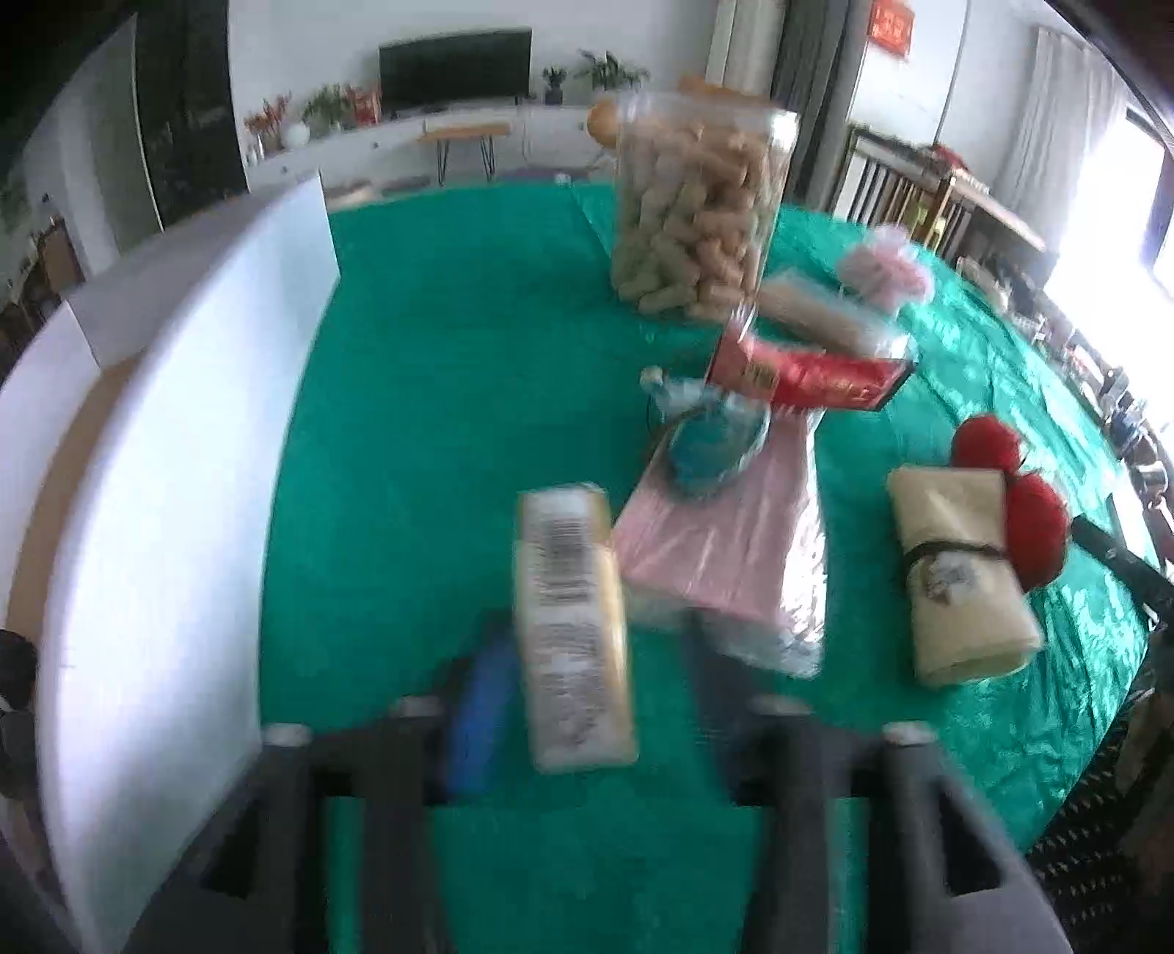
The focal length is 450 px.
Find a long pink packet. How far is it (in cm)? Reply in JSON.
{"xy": [743, 555], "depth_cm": 17.5}
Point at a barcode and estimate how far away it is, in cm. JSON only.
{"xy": [564, 544], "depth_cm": 12.5}
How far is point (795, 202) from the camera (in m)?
1.99
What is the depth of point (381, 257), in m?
0.34
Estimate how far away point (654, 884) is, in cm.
11.0
